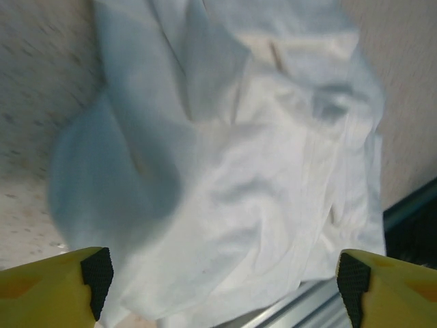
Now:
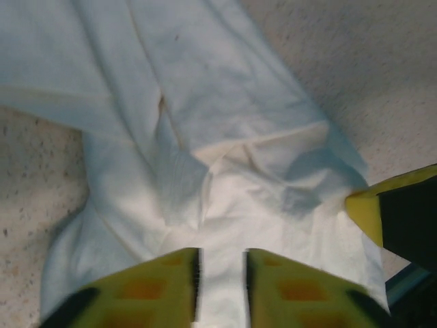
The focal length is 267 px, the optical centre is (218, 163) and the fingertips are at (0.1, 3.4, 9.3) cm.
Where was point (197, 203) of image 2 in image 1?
[235, 91]
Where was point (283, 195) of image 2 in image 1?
[312, 100]
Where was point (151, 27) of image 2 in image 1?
out of view
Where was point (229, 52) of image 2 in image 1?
out of view
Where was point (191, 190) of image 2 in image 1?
[231, 72]
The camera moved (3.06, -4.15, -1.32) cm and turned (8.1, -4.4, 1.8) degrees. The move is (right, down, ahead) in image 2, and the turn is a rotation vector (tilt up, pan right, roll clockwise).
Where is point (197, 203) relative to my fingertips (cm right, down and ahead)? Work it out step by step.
Match in image 1: (235, 91)
Lens distortion: small
Without the rotation = (235, 91) rotated by (-8.1, 4.4, -1.8) degrees = (253, 129)
Parallax in y = 129 - 203 = -74 px
Pixels from centre = 129 - 163 = -34 px
Depth = (focal length × move down - pixels from centre × move ahead) / parallax = (267 × (-4.15) - (-34) × (-1.32)) / (-74) = (-1108.05 - 44.88) / (-74) = -1152.93 / (-74) = 15.6 cm
Right of the camera = (x - centre x) × depth / focal length = (197 - 218) × 15.6 / 267 = -1.2 cm
Down from the camera = (y - centre y) × depth / focal length = (203 - 163) × 15.6 / 267 = 2.3 cm
From the fingertips = (right, down, depth) - fingertips = (-1.2, 2.3, 15.6) - (0.1, 3.4, 9.3) = (-1.3, -1.1, 6.3) cm
Would closing now pinch that exact spot? no
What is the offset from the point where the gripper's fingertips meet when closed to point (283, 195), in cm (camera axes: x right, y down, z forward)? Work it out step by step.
Match in image 1: (312, 100)
Lens distortion: small
Without the rotation = (312, 100) rotated by (-8.1, 4.4, -1.8) degrees = (332, 134)
Parallax in y = 134 - 195 = -61 px
Pixels from centre = 134 - 163 = -29 px
Depth = (focal length × move down - pixels from centre × move ahead) / parallax = (267 × (-4.15) - (-29) × (-1.32)) / (-61) = (-1108.05 - 38.28) / (-61) = -1146.33 / (-61) = 18.8 cm
Right of the camera = (x - centre x) × depth / focal length = (283 - 218) × 18.8 / 267 = 4.6 cm
Down from the camera = (y - centre y) × depth / focal length = (195 - 163) × 18.8 / 267 = 2.3 cm
From the fingertips = (right, down, depth) - fingertips = (4.6, 2.3, 18.8) - (0.1, 3.4, 9.3) = (4.5, -1.1, 9.5) cm
Would closing now pinch that exact spot? no
